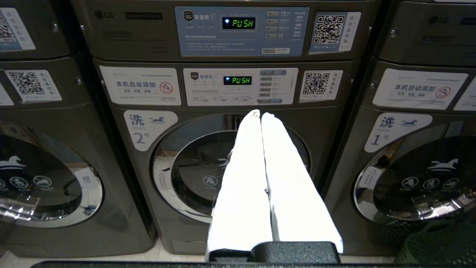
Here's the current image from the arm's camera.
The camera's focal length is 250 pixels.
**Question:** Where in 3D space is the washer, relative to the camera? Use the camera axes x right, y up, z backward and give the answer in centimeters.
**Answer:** (-64.1, -29.3, -93.4)

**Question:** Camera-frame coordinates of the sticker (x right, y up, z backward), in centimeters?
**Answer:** (-24.2, 12.7, -60.9)

